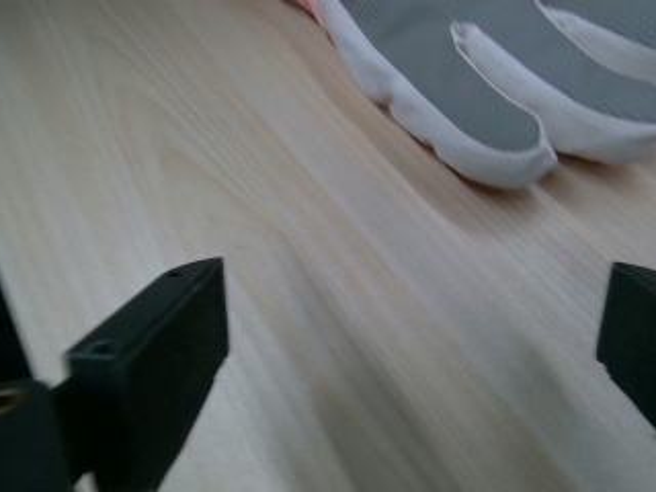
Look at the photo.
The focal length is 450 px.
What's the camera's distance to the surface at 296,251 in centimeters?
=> 14.5
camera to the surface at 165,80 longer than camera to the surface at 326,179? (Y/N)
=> Y
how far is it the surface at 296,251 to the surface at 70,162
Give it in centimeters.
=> 10.1
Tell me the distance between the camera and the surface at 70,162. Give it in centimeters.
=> 18.1
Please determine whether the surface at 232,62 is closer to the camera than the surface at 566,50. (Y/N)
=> N
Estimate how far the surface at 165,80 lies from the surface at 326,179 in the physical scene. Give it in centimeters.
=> 8.8
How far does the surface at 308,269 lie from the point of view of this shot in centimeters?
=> 14.1
